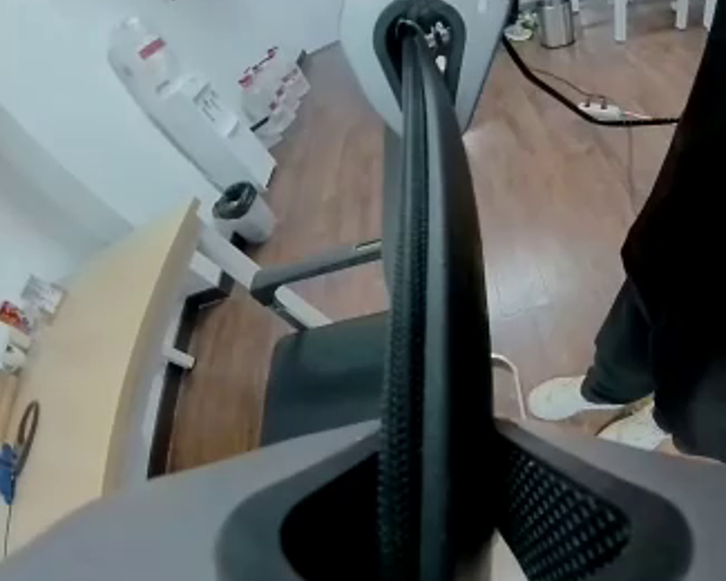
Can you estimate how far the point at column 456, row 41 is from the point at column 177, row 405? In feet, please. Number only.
6.5

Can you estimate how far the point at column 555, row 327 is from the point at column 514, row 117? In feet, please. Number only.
3.8

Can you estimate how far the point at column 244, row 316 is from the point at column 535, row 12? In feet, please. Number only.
9.2

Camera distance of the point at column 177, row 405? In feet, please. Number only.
5.5

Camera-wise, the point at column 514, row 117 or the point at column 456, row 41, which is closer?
point at column 456, row 41

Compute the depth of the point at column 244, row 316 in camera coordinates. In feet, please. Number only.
5.6

